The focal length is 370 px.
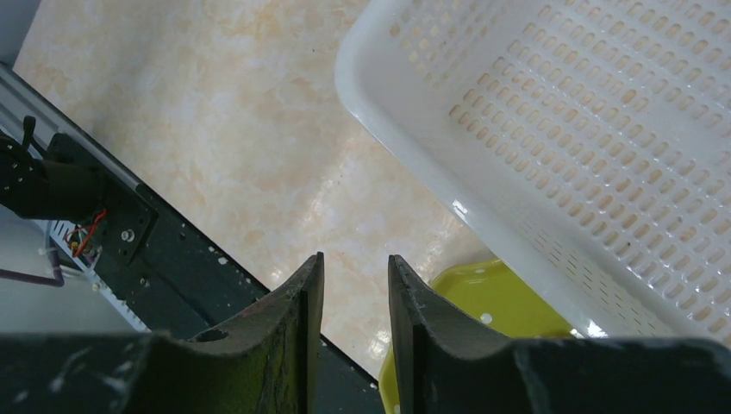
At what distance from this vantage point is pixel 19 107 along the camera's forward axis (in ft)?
1.637

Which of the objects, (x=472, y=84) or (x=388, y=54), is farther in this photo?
(x=472, y=84)

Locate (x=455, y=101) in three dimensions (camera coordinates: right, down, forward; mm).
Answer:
(70, -85, 292)

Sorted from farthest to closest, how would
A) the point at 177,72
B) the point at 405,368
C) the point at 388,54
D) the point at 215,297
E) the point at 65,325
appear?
1. the point at 65,325
2. the point at 177,72
3. the point at 215,297
4. the point at 388,54
5. the point at 405,368

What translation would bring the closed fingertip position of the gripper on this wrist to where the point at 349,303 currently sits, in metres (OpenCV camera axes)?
(-0.010, 0.059, 0.169)

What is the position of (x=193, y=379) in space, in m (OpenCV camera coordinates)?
(-0.019, 0.019, 0.041)

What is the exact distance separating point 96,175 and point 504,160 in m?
0.430

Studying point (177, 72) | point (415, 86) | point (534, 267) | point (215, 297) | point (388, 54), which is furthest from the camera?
point (177, 72)

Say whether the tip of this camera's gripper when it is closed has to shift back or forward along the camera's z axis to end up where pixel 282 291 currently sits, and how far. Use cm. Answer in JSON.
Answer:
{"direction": "back", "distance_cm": 4.6}

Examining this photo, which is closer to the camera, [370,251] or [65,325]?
[370,251]

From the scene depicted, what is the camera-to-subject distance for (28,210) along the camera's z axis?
349mm

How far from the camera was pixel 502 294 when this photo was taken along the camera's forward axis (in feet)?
0.880

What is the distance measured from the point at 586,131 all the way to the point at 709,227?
9.4 centimetres

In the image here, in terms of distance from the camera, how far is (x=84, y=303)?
42.8 cm

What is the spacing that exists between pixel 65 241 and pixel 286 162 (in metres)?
0.317

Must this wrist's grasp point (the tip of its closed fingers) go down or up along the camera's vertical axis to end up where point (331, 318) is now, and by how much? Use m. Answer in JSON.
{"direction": "down", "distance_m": 0.074}

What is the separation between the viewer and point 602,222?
9.94 inches

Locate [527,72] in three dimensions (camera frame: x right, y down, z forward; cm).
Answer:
(12.0, -10.1, 27.5)

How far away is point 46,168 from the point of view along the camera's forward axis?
0.367m

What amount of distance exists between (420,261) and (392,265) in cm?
17.6

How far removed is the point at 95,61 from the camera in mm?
453

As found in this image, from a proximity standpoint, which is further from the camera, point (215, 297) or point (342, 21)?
point (215, 297)

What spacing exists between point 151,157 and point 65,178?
0.270 ft

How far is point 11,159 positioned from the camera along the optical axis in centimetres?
32.7

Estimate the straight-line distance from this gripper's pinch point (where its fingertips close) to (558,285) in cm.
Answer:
9.7

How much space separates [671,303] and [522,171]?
12.5 centimetres

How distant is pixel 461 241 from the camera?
28.9cm
